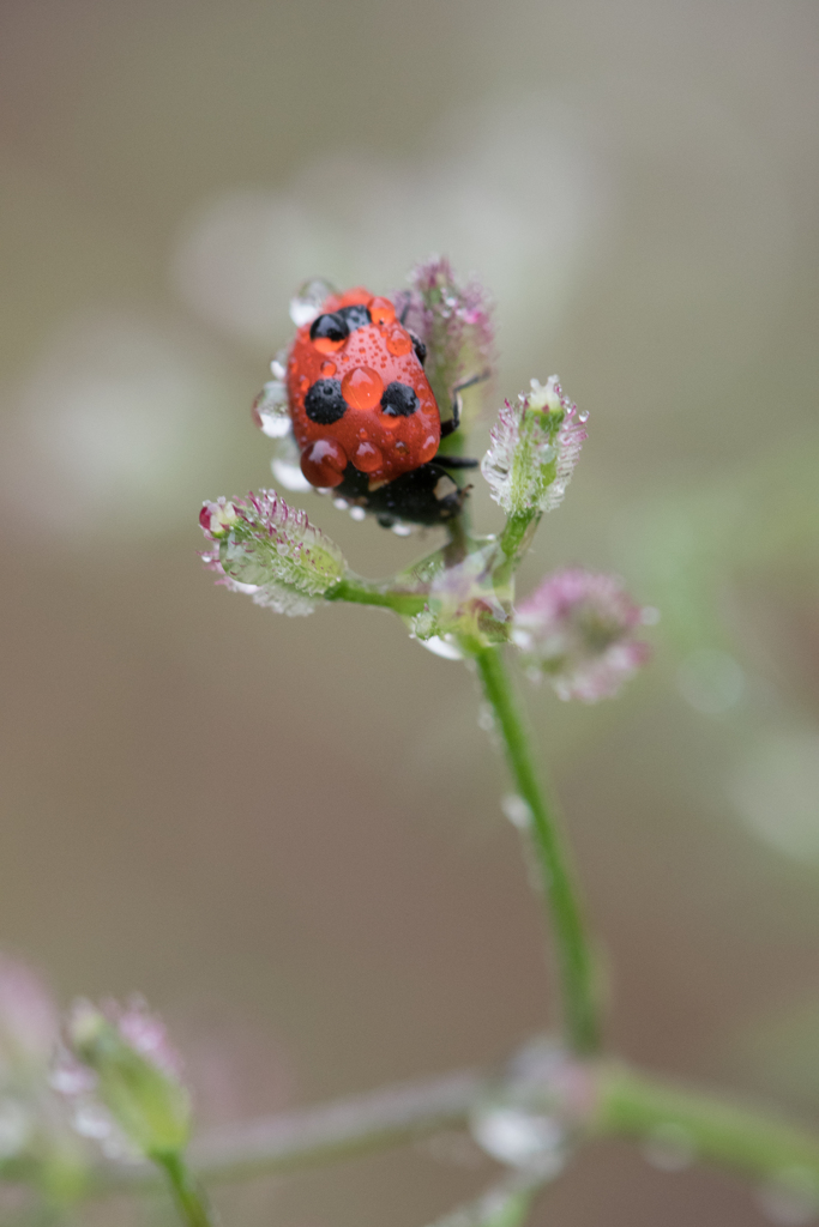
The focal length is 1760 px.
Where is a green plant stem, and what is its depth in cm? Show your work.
Position in the image: (549, 862)
Edges: (491, 648), (594, 1050)
Apparent size = √((594 − 491)² + (1050 − 648)²) = 415 px
Physical size ≈ 1.3 cm
Depth = focal length × physical size / apparent size = 1760 × 1.3 / 415 = 5.5 cm
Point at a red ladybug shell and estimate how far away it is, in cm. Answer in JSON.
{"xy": [361, 398], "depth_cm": 4.5}
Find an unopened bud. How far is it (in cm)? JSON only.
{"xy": [124, 1079], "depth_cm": 4.9}
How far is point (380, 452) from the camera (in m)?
0.045
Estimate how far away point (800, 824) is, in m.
0.076
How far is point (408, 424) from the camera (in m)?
0.045
